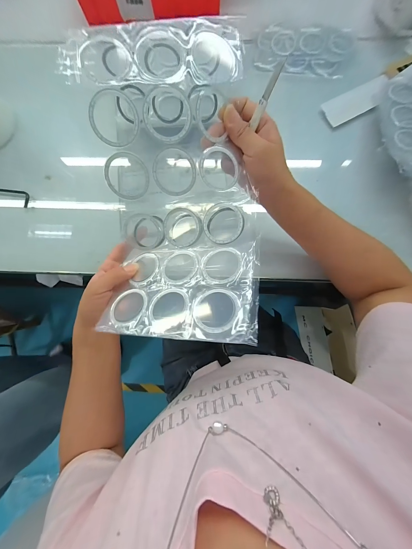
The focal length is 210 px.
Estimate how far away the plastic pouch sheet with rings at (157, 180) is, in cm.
24.4
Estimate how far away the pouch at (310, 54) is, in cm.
41.8
